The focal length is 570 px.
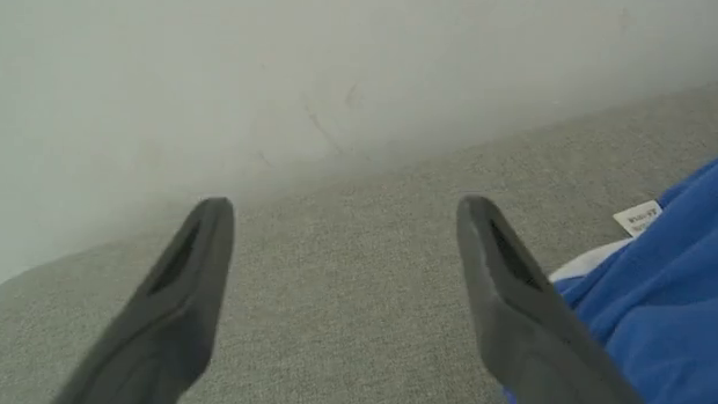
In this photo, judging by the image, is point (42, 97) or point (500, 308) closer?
point (500, 308)

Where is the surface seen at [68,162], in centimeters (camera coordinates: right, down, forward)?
(-24.6, -3.4, 48.2)

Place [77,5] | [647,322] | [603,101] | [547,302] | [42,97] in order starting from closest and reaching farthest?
[547,302] < [647,322] < [77,5] < [42,97] < [603,101]

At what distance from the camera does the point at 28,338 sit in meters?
0.35

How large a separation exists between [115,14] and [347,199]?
0.707 ft

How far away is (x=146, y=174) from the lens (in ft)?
1.64

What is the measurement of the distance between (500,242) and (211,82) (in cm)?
39.1

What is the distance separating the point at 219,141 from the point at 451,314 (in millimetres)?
288

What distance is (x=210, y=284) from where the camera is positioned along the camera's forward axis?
87 mm

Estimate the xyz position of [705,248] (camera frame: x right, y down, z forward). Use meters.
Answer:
(0.134, 0.018, 0.216)

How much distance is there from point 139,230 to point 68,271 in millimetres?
152

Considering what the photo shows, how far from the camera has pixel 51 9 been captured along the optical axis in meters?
0.39

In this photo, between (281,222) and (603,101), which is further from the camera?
(603,101)

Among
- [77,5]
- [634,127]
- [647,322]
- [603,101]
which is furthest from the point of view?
[603,101]

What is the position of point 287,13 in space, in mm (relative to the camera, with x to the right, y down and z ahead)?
(-52, -139, 411)

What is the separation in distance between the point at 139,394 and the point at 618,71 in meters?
0.49

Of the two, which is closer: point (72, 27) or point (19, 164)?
point (72, 27)

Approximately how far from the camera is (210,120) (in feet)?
1.54

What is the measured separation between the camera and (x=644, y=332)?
0.19m

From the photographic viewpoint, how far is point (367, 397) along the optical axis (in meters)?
0.25

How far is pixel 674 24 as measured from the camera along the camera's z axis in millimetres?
446

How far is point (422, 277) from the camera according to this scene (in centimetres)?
29.2

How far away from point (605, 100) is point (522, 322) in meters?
0.47
